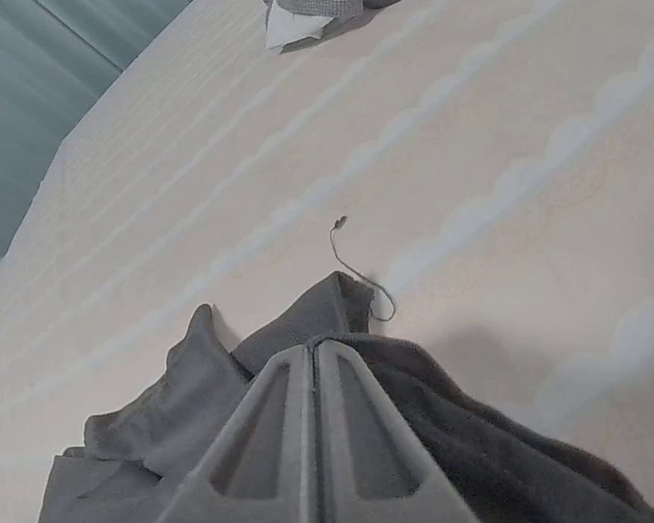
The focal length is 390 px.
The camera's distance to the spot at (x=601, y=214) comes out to 125 millimetres.
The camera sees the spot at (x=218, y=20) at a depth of 596 millimetres.
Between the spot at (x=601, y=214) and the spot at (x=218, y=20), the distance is 697 millimetres.
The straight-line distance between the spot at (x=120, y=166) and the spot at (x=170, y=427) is 448 millimetres.
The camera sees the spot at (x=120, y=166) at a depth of 523 millimetres.
